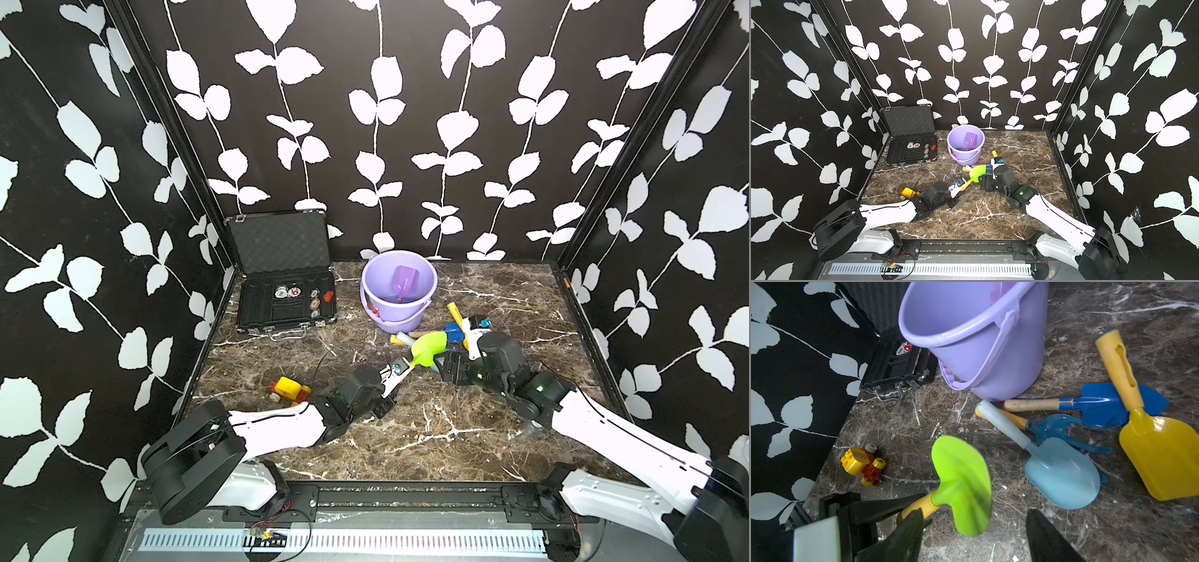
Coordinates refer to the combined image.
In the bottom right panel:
The forward offset of the wooden handle at 1038,405 from the gripper's fingertips along the gripper's axis is 18.5 cm.
The in-plane displacement between the gripper axis and the wooden handle at 1038,405 amounts to 10.6 cm to the right and 0.1 cm up.
The gap from the gripper tips to the blue rake at 1055,427 is around 20.4 cm.
The straight-line distance between the gripper tips and the light blue spade at 1061,471 is 18.0 cm.
